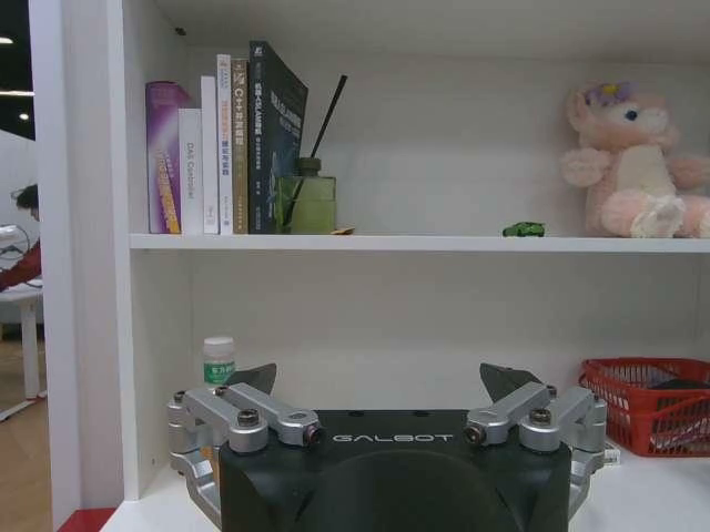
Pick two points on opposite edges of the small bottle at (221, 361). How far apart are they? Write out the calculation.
Physical span ≈ 4.0 cm
Endpoints: (203, 361), (234, 361)
Span in pixels = 234 − 203 = 31 px
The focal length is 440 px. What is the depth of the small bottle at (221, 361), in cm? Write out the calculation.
Distance = focal length × physical span / span in pixels = 440 × 4.0 / 31 = 56.8 cm
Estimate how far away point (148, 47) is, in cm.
58.3
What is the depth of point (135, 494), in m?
0.56
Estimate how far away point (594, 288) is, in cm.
82.5
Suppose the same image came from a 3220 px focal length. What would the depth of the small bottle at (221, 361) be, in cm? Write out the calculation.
Distance = focal length × physical span / span in pixels = 3220 × 4.0 / 31 = 415.5 cm
